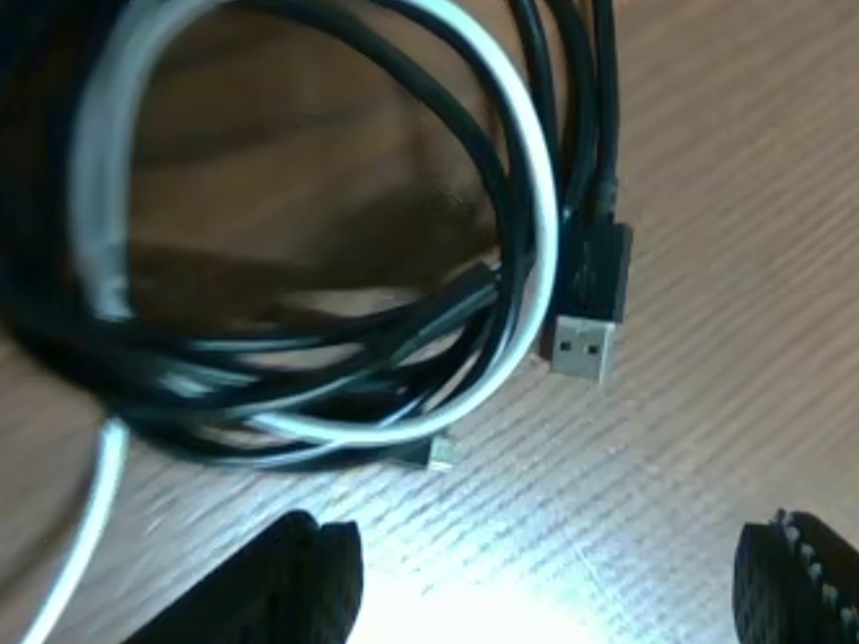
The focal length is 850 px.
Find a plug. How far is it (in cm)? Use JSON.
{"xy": [592, 266], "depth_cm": 17.5}
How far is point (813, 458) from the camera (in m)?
0.209
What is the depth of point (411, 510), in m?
0.172
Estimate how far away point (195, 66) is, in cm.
15.6
